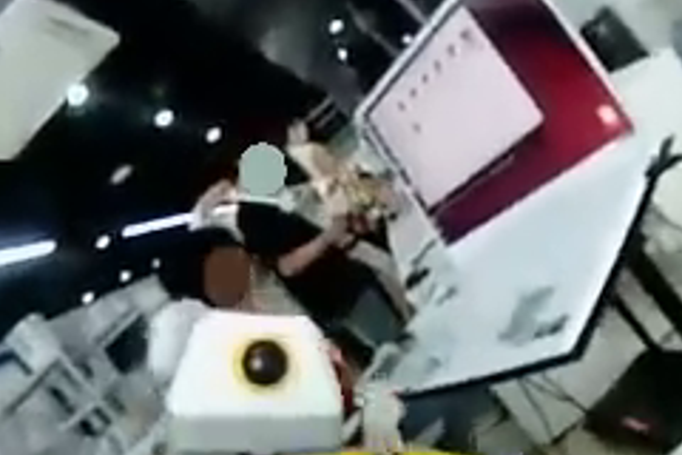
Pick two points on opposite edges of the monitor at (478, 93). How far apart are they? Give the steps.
Real size ≈ 22.2 cm
Edges: (428, 26), (545, 183)
Apparent size = √((545 − 428)² + (183 − 26)²) = 196 px
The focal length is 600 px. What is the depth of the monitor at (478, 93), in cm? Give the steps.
Depth = focal length × real size ÷ apparent size = 600 × 22.2 ÷ 196 = 68.0 cm
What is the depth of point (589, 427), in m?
1.80
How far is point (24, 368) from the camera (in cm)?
473.7
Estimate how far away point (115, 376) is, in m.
4.87
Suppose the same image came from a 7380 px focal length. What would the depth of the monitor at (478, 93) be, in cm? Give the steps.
Depth = focal length × real size ÷ apparent size = 7380 × 22.2 ÷ 196 = 835.9 cm
